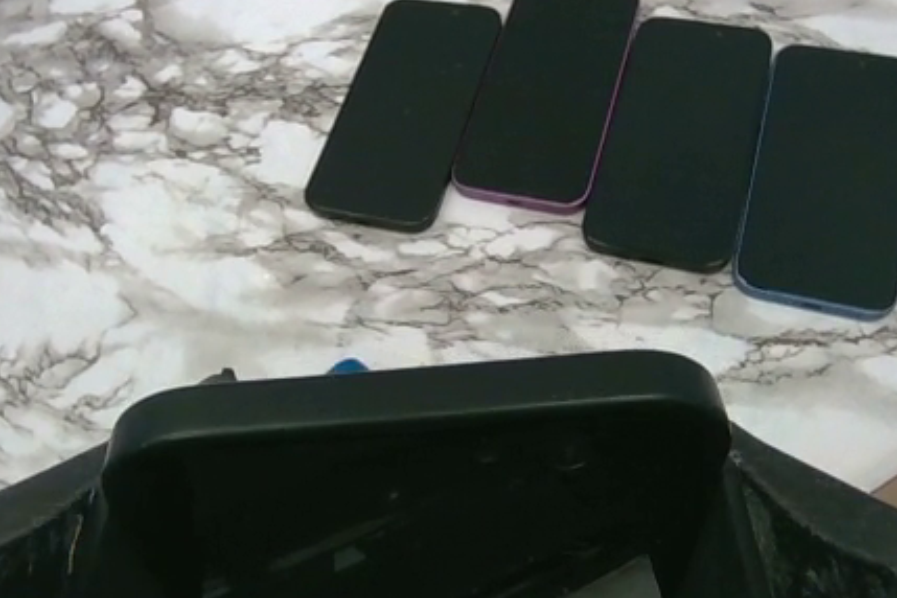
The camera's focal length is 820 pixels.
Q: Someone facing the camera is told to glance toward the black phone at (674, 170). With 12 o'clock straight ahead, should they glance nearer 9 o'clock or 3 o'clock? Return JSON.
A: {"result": "9 o'clock"}
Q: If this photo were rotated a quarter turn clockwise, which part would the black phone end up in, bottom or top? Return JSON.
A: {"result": "bottom"}
